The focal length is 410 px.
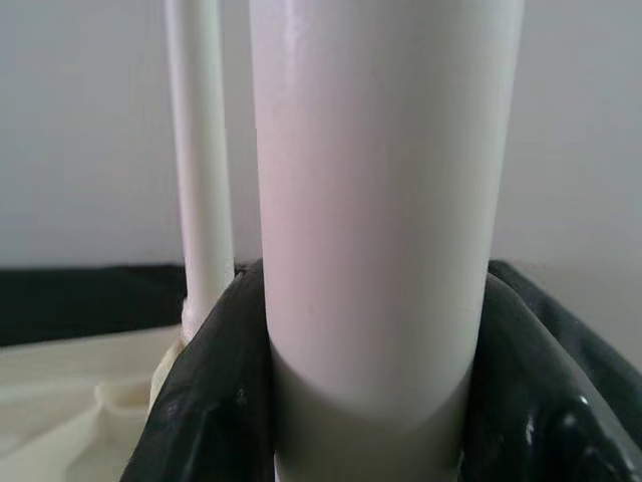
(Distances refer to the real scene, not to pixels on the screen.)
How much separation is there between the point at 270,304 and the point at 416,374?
0.025 m

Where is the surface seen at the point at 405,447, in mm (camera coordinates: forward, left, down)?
(62, -13, 33)

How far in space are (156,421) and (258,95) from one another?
0.050 m

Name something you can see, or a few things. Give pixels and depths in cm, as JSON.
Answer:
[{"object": "smooth round leg", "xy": [386, 201], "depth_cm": 5.5}]

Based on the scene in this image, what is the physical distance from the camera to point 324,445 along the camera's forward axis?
64 millimetres

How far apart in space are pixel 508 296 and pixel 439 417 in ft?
0.077

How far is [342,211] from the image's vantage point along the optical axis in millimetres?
56

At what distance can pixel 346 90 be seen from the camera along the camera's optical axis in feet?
0.175

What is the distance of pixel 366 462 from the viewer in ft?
0.207

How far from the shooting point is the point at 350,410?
60mm

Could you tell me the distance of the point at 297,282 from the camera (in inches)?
2.36

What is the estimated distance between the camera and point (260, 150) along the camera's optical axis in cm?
6.4

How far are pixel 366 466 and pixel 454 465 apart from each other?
1.6 centimetres

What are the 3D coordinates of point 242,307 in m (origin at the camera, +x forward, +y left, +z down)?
(0.067, 0.013, 0.012)

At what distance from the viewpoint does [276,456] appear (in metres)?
0.071
